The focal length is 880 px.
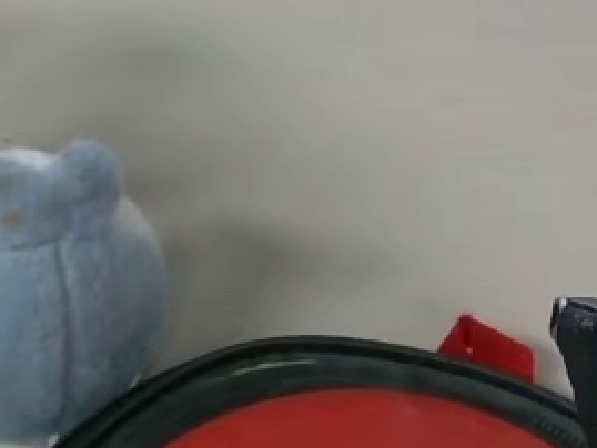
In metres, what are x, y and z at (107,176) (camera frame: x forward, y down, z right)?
(0.206, -0.011, -0.046)

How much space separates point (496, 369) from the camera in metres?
0.196

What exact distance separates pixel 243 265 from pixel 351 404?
0.232 feet

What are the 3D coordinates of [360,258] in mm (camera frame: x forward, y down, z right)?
(251, 10, 17)

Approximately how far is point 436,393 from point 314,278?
6.2 cm

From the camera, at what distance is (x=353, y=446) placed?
19.4 cm

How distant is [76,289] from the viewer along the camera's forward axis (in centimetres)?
20.5

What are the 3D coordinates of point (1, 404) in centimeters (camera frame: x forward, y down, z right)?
(21.1, 4.6, -7.5)

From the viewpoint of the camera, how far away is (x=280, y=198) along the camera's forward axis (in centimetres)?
27.3

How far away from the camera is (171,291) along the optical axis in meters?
0.257

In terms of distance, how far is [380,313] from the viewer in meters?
0.238

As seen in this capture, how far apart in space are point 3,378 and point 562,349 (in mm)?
146

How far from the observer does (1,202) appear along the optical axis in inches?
7.73

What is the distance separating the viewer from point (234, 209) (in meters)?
0.274

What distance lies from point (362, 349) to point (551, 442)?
44mm

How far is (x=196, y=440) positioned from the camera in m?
0.202
